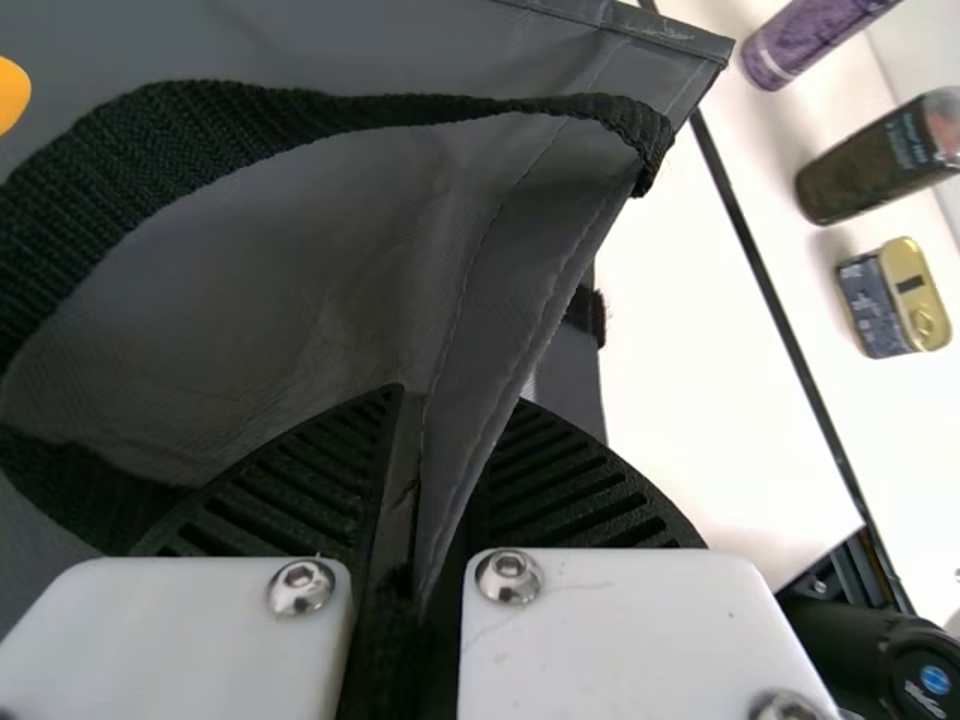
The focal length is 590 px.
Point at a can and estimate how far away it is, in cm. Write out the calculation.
Position in the image: (891, 299)
Opposite edges: (872, 252), (911, 351)
Span in the image = √((911 − 872)² + (351 − 252)²) = 106 px
Actual span ≈ 8.9 cm
Distance = focal length × actual span / span in the image = 590 × 8.9 / 106 = 49.5 cm
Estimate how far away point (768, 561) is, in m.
0.428
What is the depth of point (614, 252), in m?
0.431
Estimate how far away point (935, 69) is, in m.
0.589
